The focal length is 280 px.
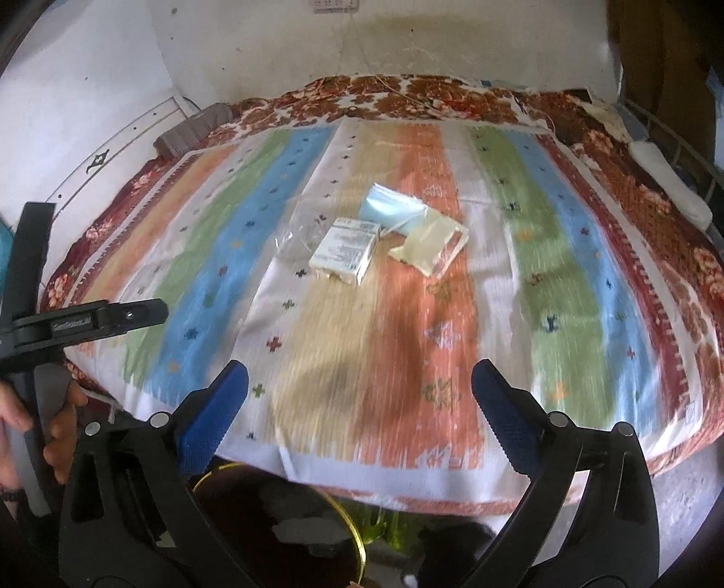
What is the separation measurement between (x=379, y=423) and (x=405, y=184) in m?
0.399

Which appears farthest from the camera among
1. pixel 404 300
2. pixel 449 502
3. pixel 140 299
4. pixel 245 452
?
pixel 140 299

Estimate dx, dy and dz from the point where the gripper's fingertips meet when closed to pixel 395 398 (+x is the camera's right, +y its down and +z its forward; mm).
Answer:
(35, 74, 129)

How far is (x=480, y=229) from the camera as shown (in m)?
0.395

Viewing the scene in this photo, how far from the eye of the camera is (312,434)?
246 mm

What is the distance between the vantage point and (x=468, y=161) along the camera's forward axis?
533 mm

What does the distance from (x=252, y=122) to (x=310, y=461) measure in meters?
1.128

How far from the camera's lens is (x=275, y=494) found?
1.144ft

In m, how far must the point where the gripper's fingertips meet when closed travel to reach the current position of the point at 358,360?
0.168

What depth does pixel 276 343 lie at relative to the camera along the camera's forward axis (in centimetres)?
31.5

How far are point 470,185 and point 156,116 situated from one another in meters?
1.456

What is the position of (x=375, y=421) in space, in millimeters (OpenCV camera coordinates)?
(16, 130, 246)

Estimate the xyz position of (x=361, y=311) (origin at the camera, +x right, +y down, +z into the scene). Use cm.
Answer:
(0.3, 3.0, 33.3)

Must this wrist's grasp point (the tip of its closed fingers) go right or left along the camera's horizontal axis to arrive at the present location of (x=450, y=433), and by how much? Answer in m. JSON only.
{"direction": "right", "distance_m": 0.086}

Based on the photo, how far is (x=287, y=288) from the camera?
0.369m

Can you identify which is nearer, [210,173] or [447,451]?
[447,451]

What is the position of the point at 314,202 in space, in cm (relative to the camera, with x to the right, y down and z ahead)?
(-8.1, -15.2, 48.4)

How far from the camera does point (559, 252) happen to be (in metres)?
0.347

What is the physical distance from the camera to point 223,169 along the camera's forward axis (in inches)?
26.83

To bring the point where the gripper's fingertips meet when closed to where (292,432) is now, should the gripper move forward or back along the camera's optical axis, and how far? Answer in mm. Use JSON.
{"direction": "forward", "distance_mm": 120}

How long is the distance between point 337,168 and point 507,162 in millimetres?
385

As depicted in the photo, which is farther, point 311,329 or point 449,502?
point 311,329

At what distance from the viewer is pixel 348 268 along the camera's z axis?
1.147 ft

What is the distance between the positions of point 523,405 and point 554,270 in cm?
35.2

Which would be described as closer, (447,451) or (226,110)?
(447,451)

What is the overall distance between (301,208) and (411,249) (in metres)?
0.242

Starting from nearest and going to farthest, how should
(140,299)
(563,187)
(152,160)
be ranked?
1. (140,299)
2. (563,187)
3. (152,160)
